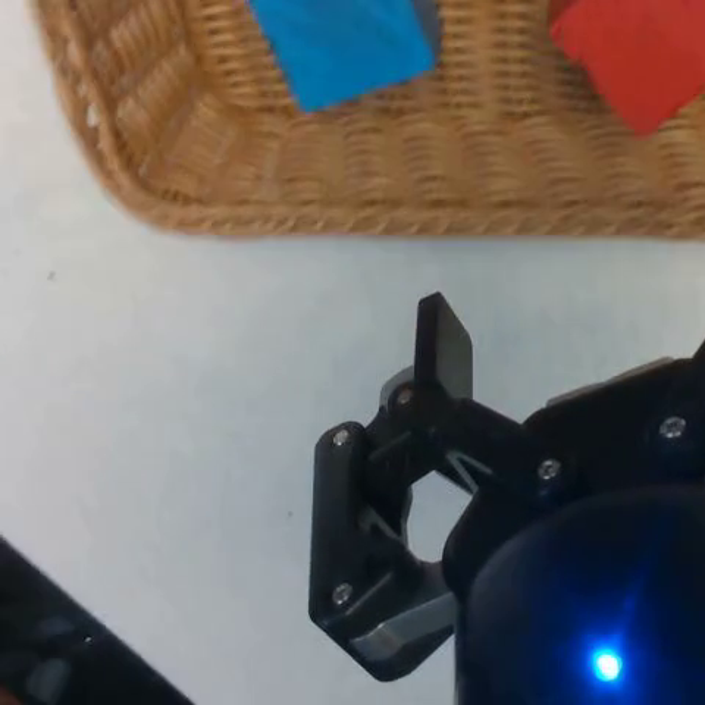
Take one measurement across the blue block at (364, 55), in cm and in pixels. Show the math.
Physical size ≈ 5.2 cm
Opposite edges: (275, 55), (435, 55)
Size in the image = 435 - 275 = 160 px
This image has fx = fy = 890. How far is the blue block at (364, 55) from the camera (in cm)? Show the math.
Depth = focal length * physical size / size in the image = 890 * 5.2 / 160 = 28.9 cm
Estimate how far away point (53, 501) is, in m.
0.529
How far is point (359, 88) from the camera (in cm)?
29.8
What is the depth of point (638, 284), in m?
0.415
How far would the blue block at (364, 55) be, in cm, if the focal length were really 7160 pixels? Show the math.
Depth = focal length * physical size / size in the image = 7160 * 5.2 / 160 = 232.7 cm
